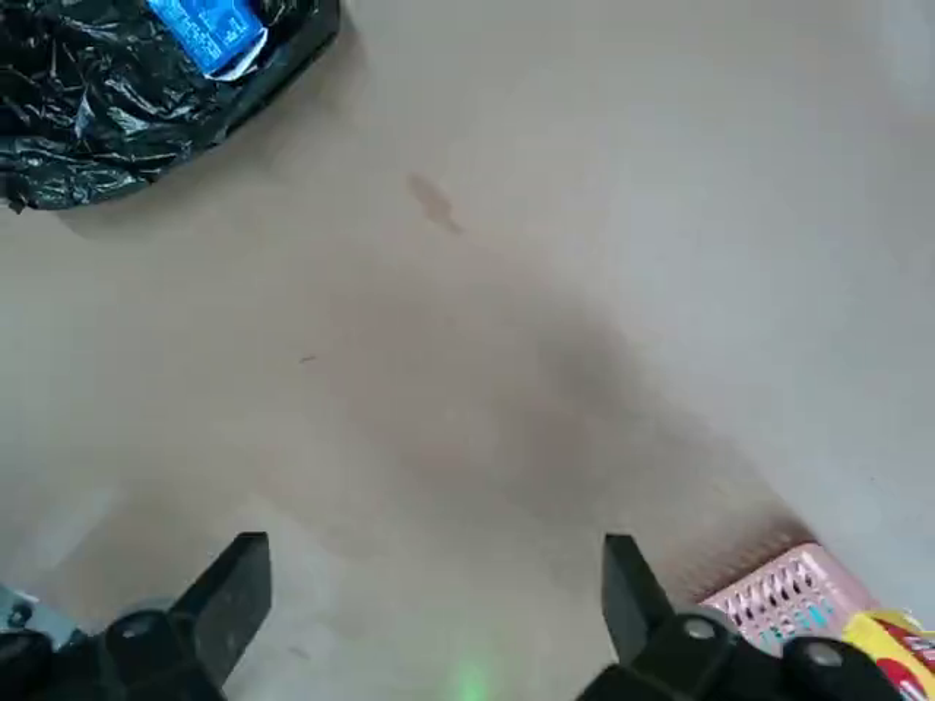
The sideways and vertical offset from the gripper's axis to the blue pack near (219,32) is 177 mm left and 252 mm up.
Along the tool axis, the blue pack near (219,32) sits beyond the tool tip by 281 mm.
